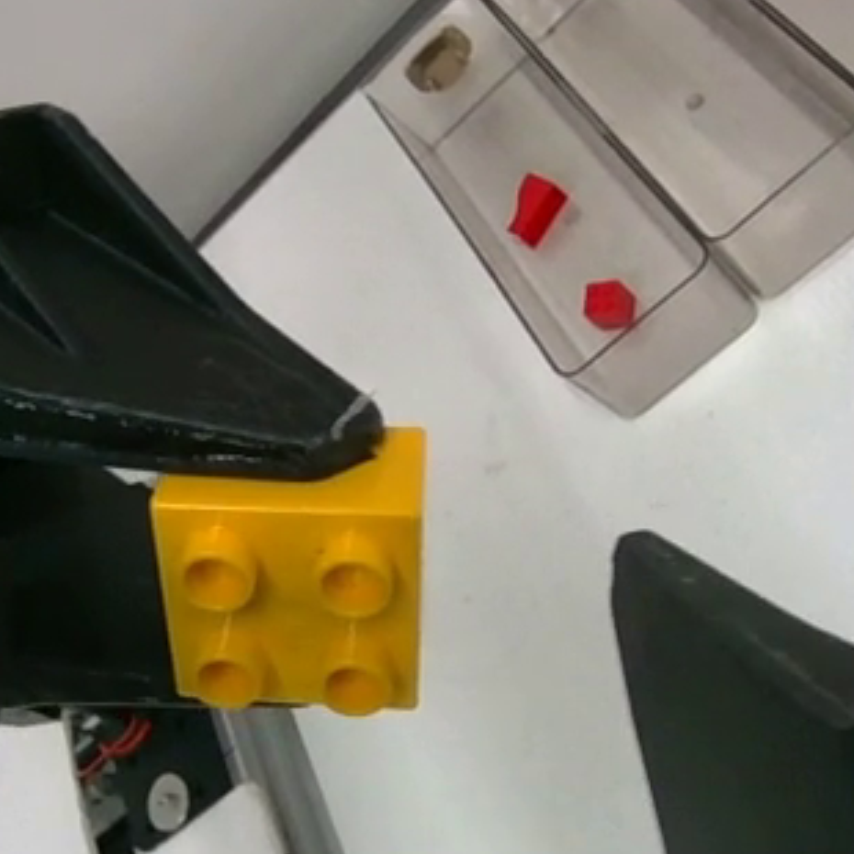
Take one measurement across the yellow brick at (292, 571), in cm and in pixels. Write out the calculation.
Actual span ≈ 3.1 cm
Edge pixels: (161, 571), (420, 571)
Span in the image = 420 - 161 = 259 px
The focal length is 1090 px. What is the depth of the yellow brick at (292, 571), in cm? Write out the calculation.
Distance from the camera = focal length * actual span / span in the image = 1090 * 3.1 / 259 = 13.0 cm
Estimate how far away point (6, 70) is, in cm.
67.7
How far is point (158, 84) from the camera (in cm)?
72.9
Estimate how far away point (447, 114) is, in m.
0.61
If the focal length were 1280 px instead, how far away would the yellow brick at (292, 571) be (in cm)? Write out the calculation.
Distance from the camera = focal length * actual span / span in the image = 1280 * 3.1 / 259 = 15.3 cm
